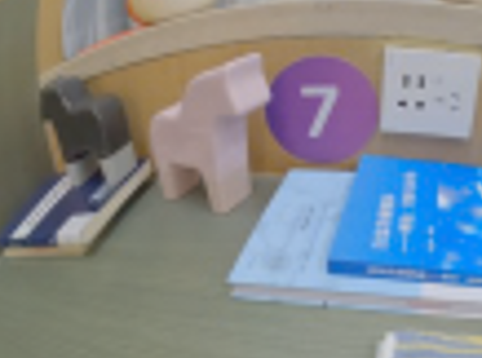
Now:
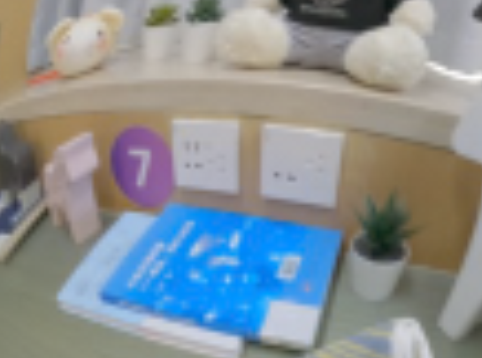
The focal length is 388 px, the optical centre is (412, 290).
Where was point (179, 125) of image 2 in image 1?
[395, 54]
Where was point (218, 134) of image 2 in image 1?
[454, 68]
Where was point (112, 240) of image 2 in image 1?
[291, 201]
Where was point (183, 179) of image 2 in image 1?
[393, 121]
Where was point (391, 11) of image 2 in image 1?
out of view
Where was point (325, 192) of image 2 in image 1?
out of view
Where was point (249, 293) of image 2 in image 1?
out of view
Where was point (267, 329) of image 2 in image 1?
out of view
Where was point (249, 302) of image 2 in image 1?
out of view
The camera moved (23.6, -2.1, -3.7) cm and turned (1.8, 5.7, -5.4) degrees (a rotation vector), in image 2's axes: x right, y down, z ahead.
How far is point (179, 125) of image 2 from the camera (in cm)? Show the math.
Match in image 1: (395, 54)
Lens distortion: too large to triangulate
Depth by eye: about 34.8 cm
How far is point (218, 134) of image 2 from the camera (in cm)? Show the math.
Match in image 1: (454, 68)
Lens distortion: too large to triangulate
Depth by eye: about 35.8 cm
